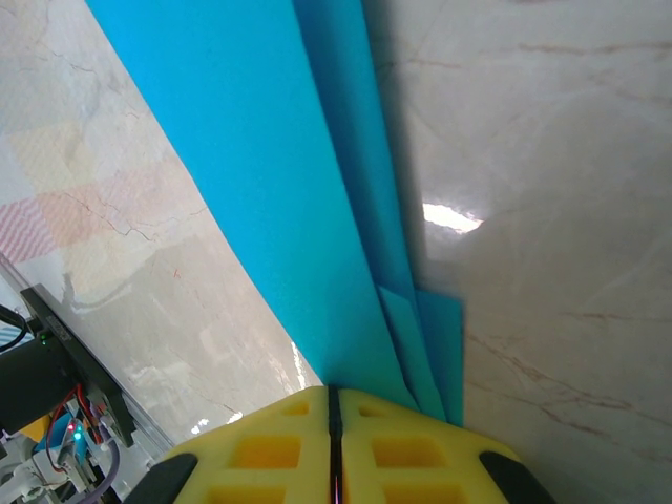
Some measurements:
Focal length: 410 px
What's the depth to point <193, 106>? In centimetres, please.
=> Roughly 7.1 cm.
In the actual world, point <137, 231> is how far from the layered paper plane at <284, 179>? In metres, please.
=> Roughly 0.093 m.
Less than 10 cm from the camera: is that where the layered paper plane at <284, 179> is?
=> Yes.
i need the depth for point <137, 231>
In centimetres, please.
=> Somewhere near 13.8 cm.
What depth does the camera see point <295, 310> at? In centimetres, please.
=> It's about 8.3 cm away.
